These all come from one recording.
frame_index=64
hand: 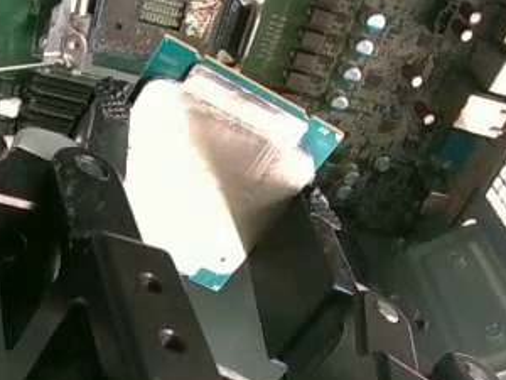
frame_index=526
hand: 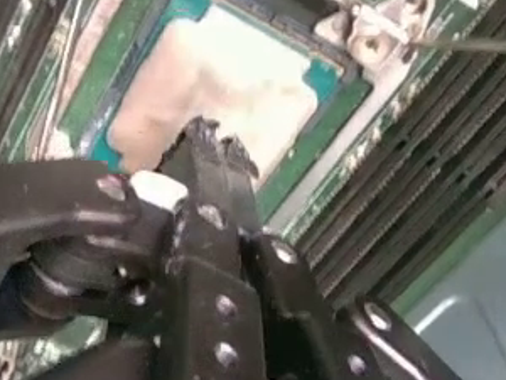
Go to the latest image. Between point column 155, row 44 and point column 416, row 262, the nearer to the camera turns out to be point column 155, row 44.
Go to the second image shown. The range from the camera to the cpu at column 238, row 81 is 0.16m.
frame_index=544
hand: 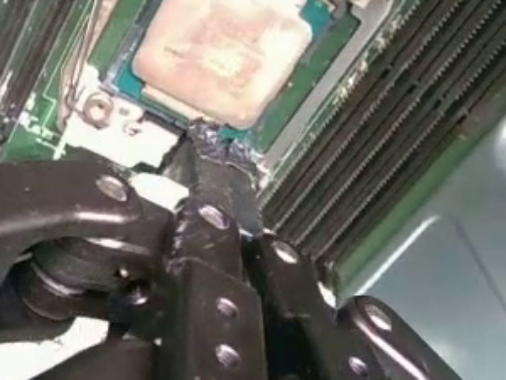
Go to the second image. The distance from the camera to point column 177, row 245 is 0.10m.
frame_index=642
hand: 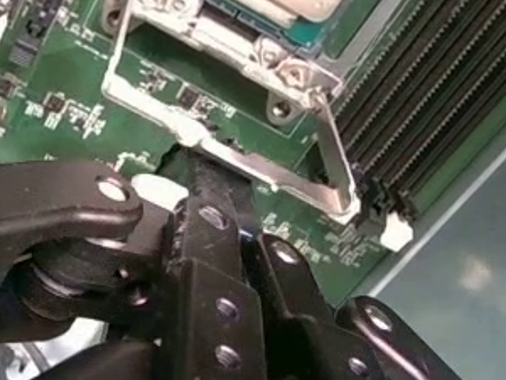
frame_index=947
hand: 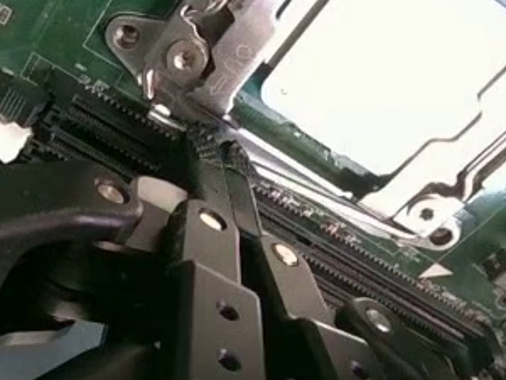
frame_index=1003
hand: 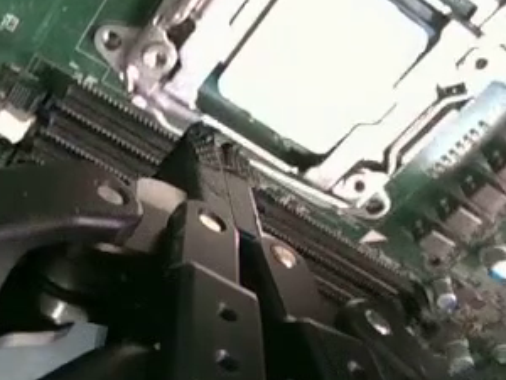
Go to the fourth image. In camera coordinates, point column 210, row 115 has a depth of 0.21m.
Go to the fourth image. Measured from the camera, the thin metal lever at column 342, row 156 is 0.20m away.
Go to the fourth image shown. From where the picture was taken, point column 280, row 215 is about 0.23m away.
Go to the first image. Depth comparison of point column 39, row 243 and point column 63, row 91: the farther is point column 63, row 91.
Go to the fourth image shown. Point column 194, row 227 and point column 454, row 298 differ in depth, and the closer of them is point column 194, row 227.
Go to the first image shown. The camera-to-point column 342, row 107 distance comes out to 0.33m.
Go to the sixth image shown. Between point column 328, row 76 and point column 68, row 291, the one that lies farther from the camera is point column 328, row 76.
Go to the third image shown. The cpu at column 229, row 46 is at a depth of 0.20m.
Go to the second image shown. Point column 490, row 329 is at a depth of 0.19m.
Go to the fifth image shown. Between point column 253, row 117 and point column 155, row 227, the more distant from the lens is point column 253, row 117.
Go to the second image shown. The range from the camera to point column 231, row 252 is 0.11m.
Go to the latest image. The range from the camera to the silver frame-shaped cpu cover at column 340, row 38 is 0.17m.
